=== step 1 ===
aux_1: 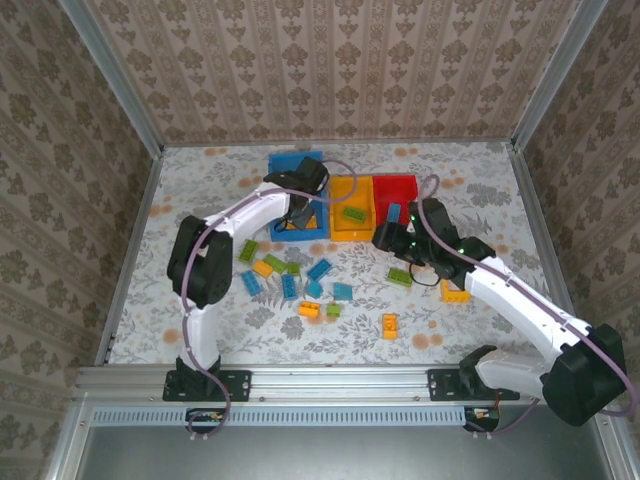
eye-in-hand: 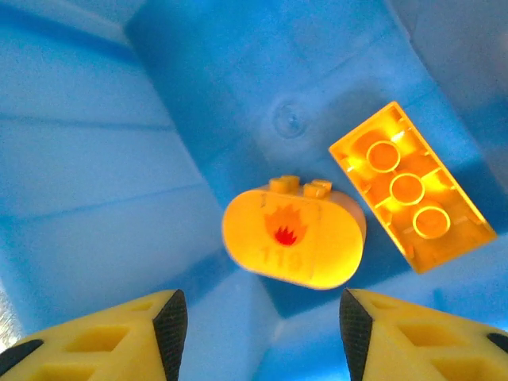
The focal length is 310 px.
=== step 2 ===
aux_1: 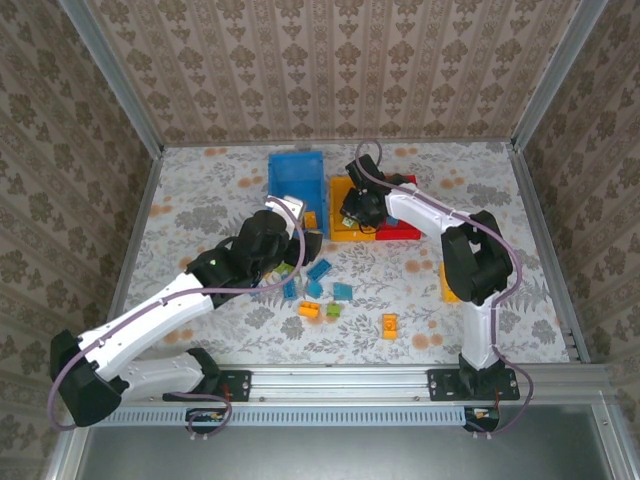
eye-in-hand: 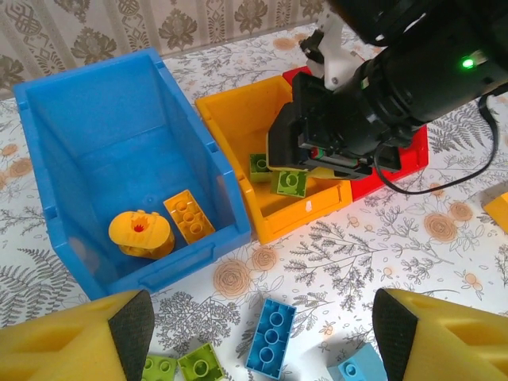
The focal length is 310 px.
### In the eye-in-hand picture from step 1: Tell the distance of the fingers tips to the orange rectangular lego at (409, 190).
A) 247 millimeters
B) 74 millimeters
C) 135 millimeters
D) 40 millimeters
B

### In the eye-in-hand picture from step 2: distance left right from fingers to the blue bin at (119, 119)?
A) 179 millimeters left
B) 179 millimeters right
A

